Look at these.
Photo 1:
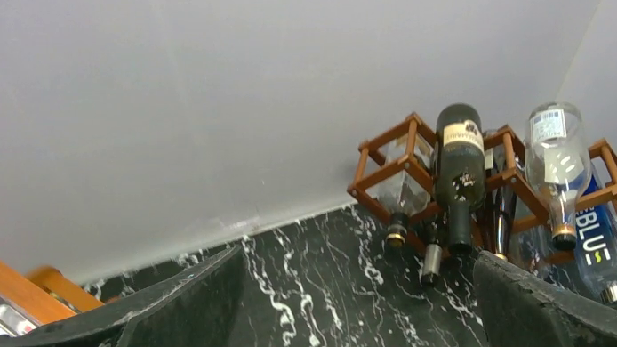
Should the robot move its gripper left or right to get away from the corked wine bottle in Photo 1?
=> left
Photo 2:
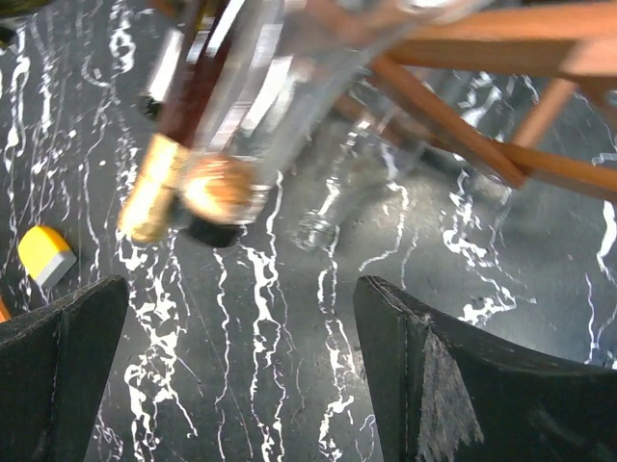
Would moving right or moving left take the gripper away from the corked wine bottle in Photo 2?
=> right
